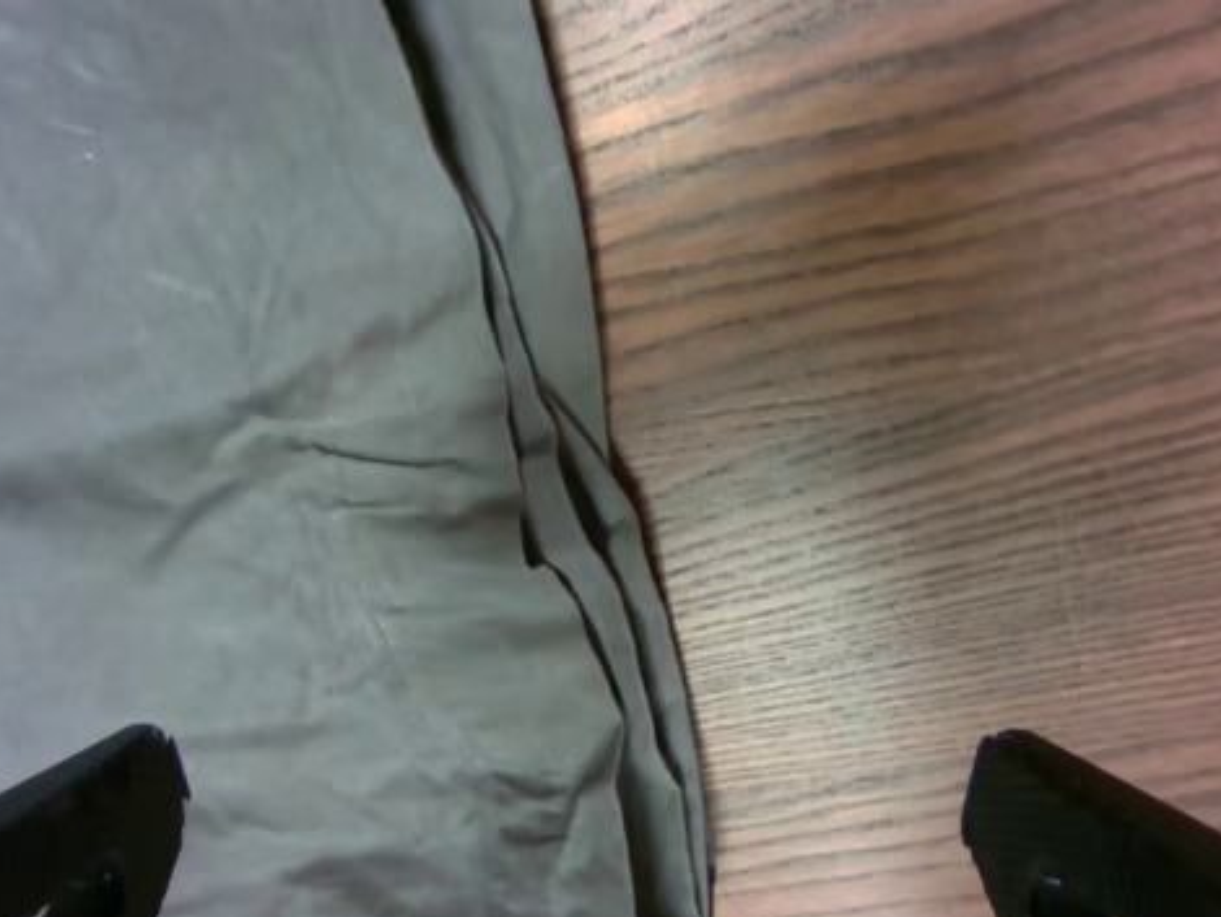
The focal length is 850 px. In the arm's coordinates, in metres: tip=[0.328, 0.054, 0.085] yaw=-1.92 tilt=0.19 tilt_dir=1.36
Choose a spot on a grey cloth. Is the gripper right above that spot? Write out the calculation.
Grey cloth: at (185, 484)
Going straight down, the gripper lands at: (662, 437)
Error right in the picture ≈ -0.118 m
Error up in the picture ≈ -0.024 m
Picture right, in the arm's axes = (cos(yaw), sin(yaw)) = (cos(-1.92), sin(-1.92)) = (-0.342, -0.940)
Picture up, in the arm's axes = (-sin(yaw), cos(yaw)) = (0.940, -0.342)
Move = error right · picture right + error up · picture up = -0.118 · (-0.342, -0.940) + (-0.024) · (0.940, -0.342) = (0.018, 0.119) m
Target = tip + move = (0.328, 0.054) + (0.018, 0.119) = (0.346, 0.173) m
Distance to move = √(0.018² + 0.119²) = 0.120 m
Lined up (within 0.02 m)? 0.120 ≥ 0.02, so no
